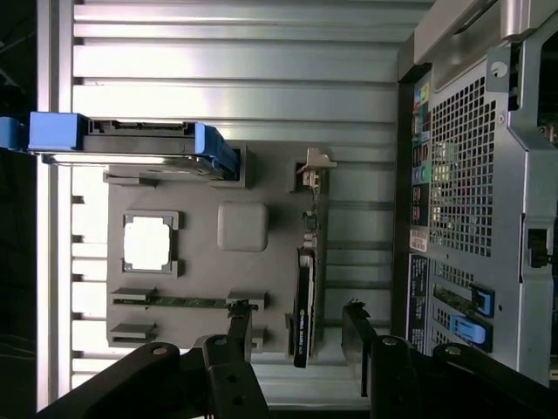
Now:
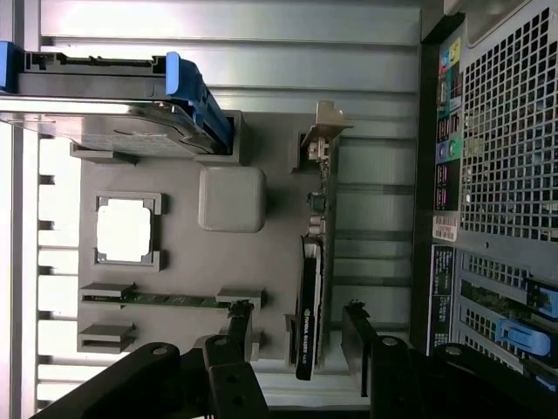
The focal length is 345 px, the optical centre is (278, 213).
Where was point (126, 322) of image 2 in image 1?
[149, 321]
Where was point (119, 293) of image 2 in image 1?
[143, 297]
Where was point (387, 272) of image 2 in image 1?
[372, 277]
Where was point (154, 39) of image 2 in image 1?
[168, 78]
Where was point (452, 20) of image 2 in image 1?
[422, 67]
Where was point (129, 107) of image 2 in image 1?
[164, 159]
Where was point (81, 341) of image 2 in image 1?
[111, 338]
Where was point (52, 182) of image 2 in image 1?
[82, 202]
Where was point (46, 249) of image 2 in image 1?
[79, 259]
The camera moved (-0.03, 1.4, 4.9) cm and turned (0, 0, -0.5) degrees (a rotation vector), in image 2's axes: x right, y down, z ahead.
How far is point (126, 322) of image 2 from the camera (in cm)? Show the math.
In image 1: (149, 321)
Lens distortion: small
With the camera's turn undone = (149, 321) rotated by (0, 0, 0.5) degrees = (148, 320)
Shift in x = 148 − 126 = 22 px
Pixels from centre = 148 − 278 = -130 px
Depth = (focal length × move right − pixels from centre × move ahead) / shift = (345 × (-0.03) − (-130) × 4.9) / 22 = (-10.35 − (-637)) / 22 = 626.65 / 22 = 28.5 cm
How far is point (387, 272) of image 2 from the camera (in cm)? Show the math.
In image 1: (372, 277)
Lens distortion: small
With the camera's turn undone = (372, 277) rotated by (0, 0, 0.5) degrees = (371, 278)
Shift in x = 371 − 387 = -16 px
Pixels from centre = 371 − 278 = 93 px
Depth = (focal length × move right − pixels from centre × move ahead) / shift = (345 × (-0.03) − 93 × 4.9) / (-16) = (-10.35 − 455.7) / (-16) = -466.05 / (-16) = 29.1 cm
